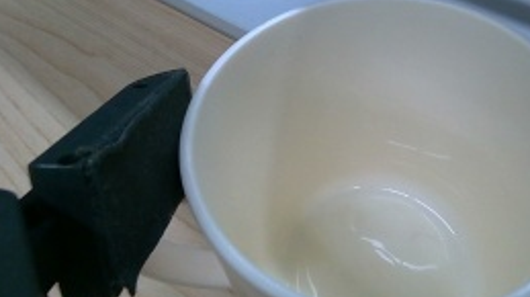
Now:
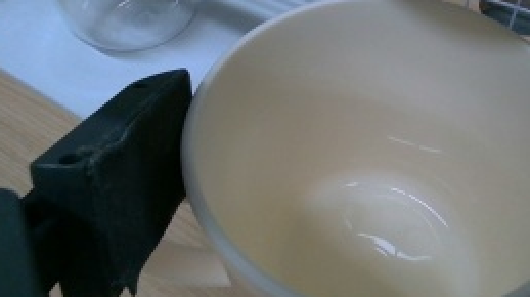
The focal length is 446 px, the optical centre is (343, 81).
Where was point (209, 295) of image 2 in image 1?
hidden
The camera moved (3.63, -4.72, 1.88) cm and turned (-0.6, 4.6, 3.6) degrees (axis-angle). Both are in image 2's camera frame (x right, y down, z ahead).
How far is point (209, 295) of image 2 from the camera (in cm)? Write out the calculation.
Same point in image 1: hidden, so can't triangulate
Depth by eye ~ 16.8 cm
